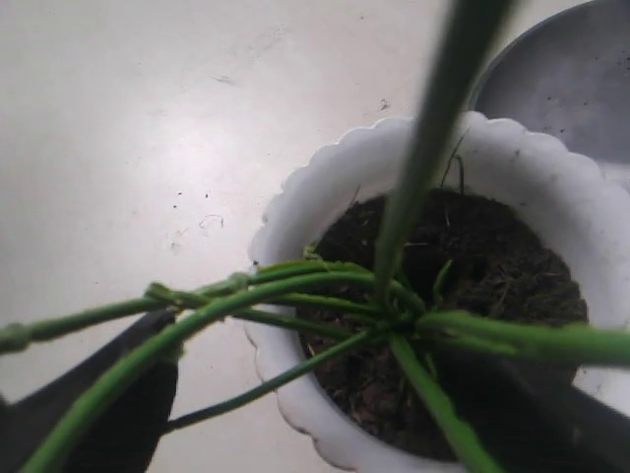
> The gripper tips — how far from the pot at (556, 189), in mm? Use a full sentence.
Distance from the claw tips to the pot at (556, 189) is estimated at 100 mm.
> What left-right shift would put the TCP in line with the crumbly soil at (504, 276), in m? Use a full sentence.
Measured left/right from the fingertips, the crumbly soil at (504, 276) sits 0.067 m right.
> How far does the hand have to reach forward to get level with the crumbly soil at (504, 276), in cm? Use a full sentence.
The forward distance from the fingertips along the approach axis to the crumbly soil at (504, 276) is 4.8 cm.
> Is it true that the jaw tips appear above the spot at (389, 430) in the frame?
Yes.
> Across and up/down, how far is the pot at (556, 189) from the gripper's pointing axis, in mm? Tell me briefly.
Shift 82 mm right and 23 mm up.
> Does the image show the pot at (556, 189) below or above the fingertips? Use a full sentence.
In the image, the pot at (556, 189) is above the fingertips.
